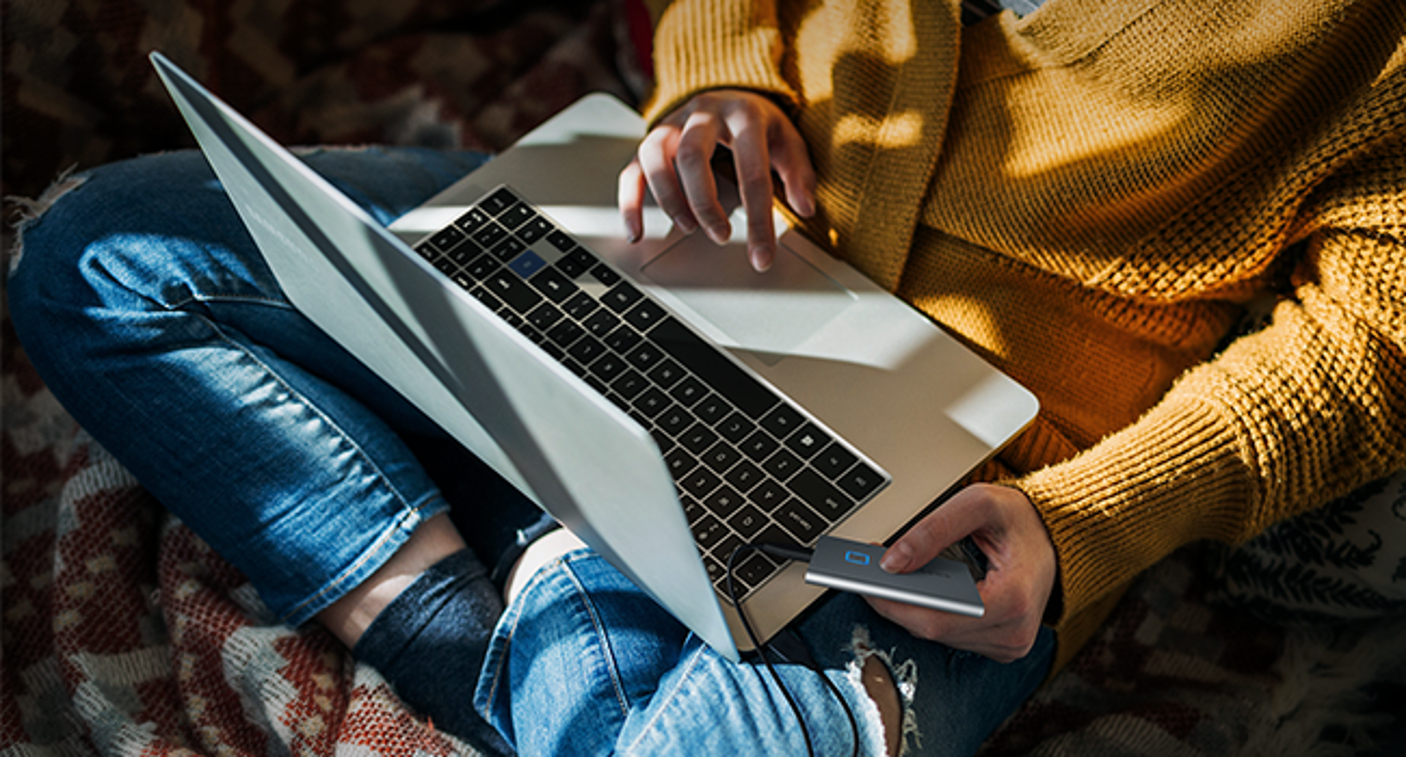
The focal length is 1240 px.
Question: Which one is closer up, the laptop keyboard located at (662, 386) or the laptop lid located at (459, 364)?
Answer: laptop lid

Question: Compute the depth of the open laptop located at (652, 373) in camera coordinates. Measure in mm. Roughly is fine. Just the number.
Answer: 650

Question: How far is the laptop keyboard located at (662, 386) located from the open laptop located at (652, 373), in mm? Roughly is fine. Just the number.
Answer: 10

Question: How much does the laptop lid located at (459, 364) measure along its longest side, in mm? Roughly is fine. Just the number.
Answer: 349

